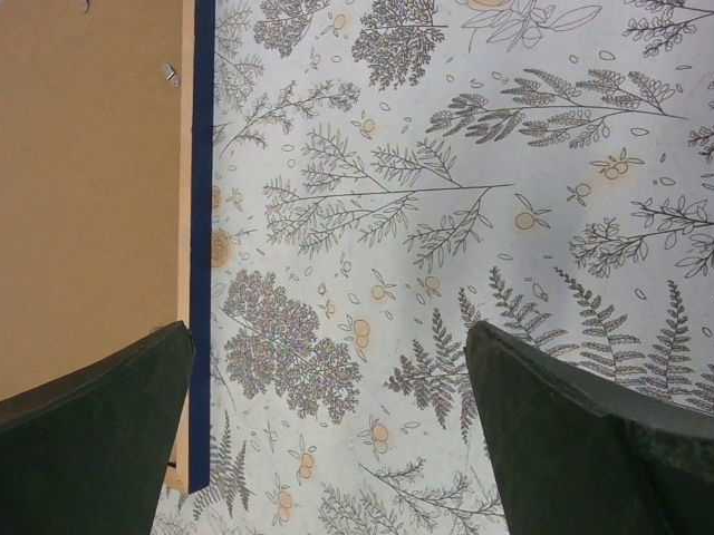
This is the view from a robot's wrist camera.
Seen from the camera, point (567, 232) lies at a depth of 22.0 cm.
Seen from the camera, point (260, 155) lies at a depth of 33.4 cm.
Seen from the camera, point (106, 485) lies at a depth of 9.0 cm.
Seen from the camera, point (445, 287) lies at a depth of 25.3 cm.
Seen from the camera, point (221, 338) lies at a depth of 35.4 cm.
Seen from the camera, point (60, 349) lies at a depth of 39.2 cm.
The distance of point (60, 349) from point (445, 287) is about 33.3 cm.
